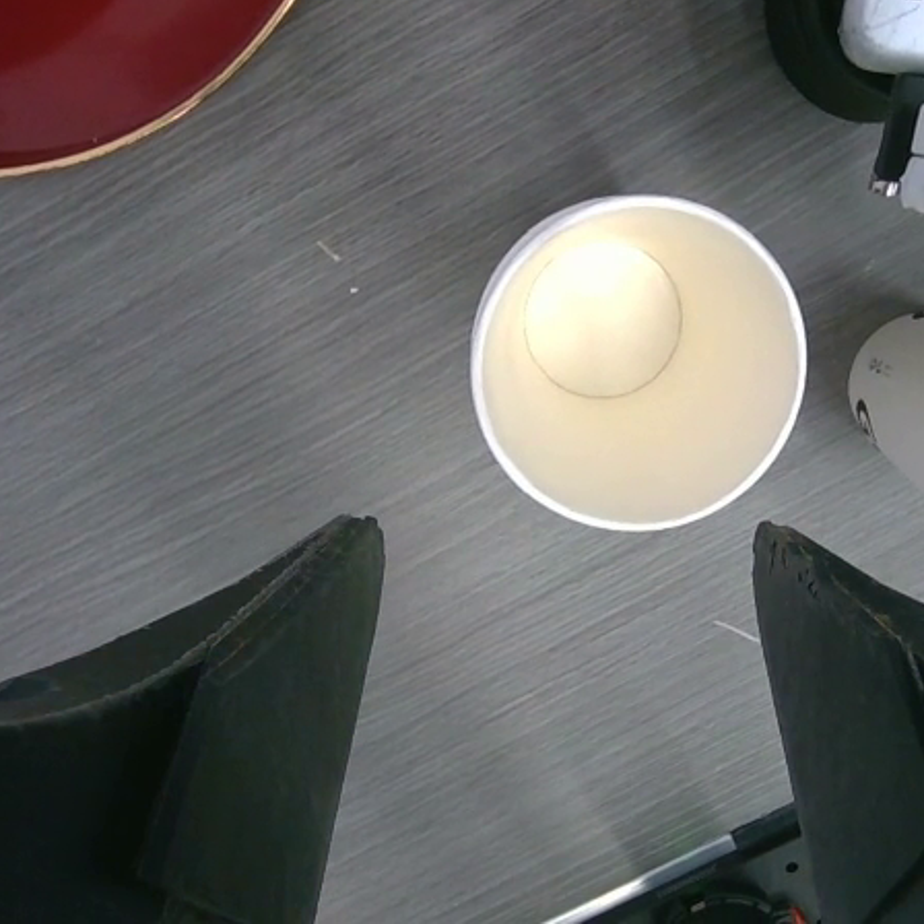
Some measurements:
1. To push the red plate at <71, 46> off the nearer of the photo's left and right edges, which side of it do I poke, right or left?
Right
2. Is it false that the red plate at <71, 46> sits left of the photo's centre?
No
3. Would rotating the camera to the right push the cup further from the centre of view?
No
4. Counting pixel columns from the left edge, does the cup come before the middle column?
No
